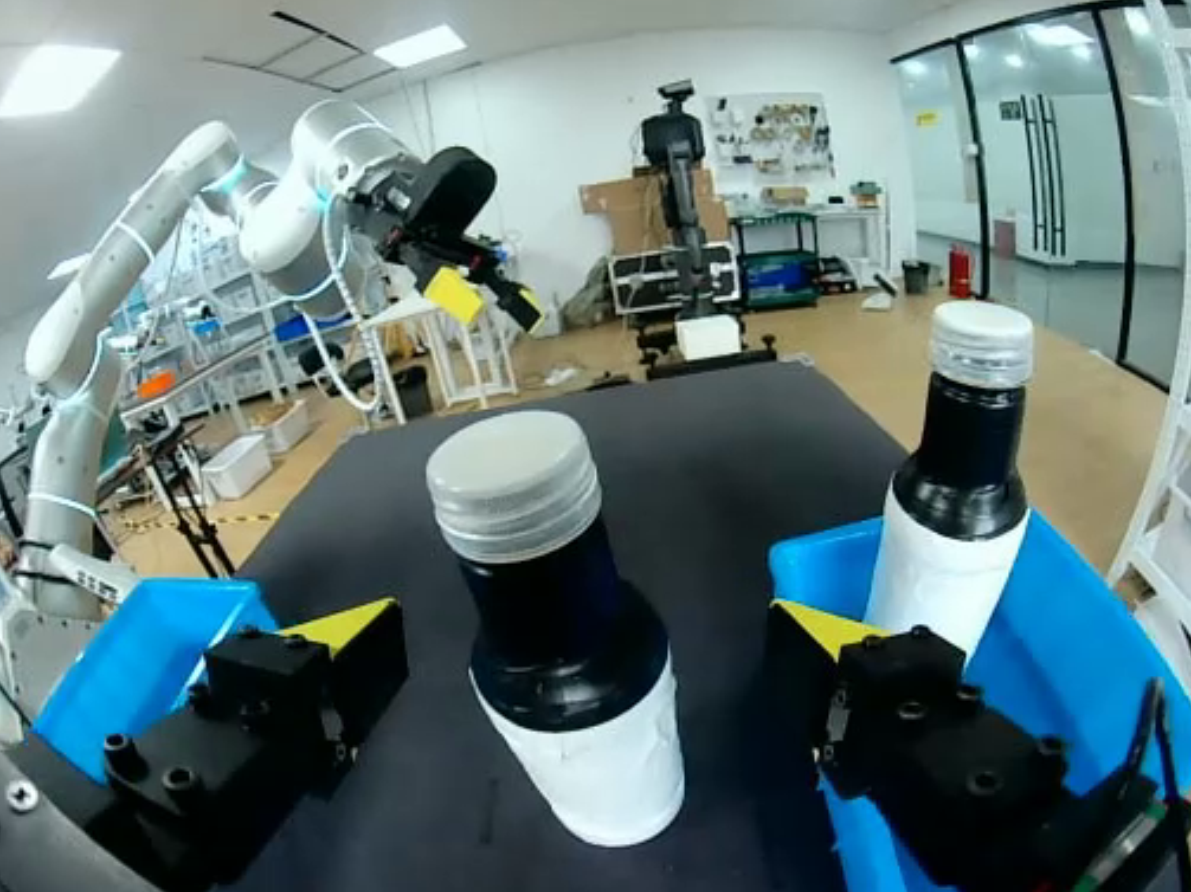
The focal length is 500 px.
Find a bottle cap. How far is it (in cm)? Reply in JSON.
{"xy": [517, 495], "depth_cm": 10.3}
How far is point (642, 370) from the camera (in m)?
2.917
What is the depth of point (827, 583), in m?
0.249
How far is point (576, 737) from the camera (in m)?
0.122
